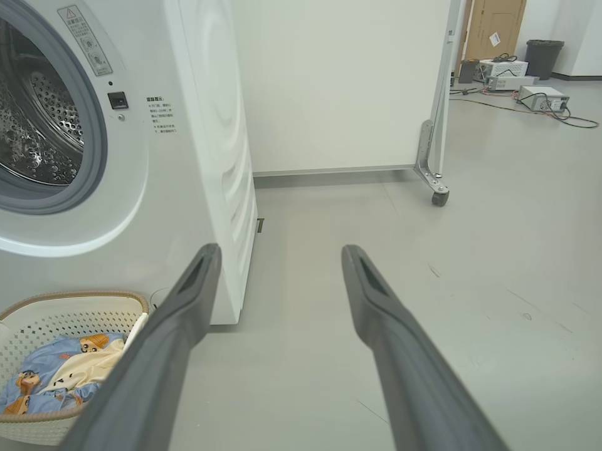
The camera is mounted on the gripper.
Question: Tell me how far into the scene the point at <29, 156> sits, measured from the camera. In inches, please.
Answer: 22.9

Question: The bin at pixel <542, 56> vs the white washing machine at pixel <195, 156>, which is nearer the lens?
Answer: white washing machine

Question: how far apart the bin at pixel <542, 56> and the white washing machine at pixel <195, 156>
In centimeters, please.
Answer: 296.7

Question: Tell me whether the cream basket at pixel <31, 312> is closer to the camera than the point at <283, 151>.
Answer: yes

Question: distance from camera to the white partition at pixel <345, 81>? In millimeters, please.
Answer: 886

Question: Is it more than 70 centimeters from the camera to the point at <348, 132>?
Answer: yes

